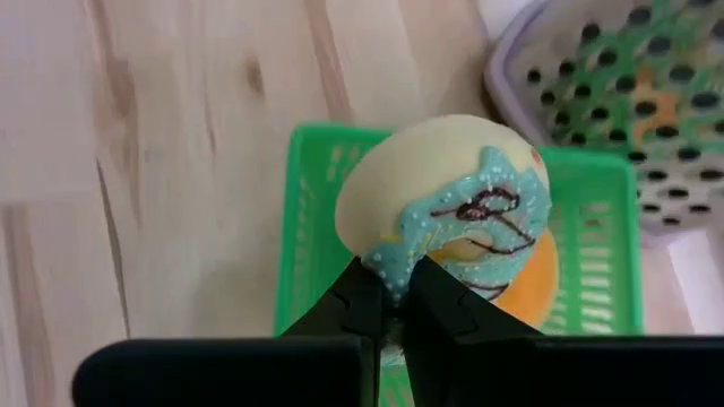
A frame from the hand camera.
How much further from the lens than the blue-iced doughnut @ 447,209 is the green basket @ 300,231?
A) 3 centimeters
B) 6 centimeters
B) 6 centimeters
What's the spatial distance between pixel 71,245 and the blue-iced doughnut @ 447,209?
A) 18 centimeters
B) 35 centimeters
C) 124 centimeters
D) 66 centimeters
A) 18 centimeters
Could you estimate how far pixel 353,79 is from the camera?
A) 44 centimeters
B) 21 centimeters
B) 21 centimeters
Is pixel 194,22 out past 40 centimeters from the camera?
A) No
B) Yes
A) No
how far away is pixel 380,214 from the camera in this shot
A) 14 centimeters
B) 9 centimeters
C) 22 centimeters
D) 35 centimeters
B) 9 centimeters
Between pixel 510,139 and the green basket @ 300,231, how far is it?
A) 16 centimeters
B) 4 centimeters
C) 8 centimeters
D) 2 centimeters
C) 8 centimeters
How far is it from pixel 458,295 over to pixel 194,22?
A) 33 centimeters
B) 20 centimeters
B) 20 centimeters
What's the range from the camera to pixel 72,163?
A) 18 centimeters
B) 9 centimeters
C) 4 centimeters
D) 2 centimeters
A) 18 centimeters
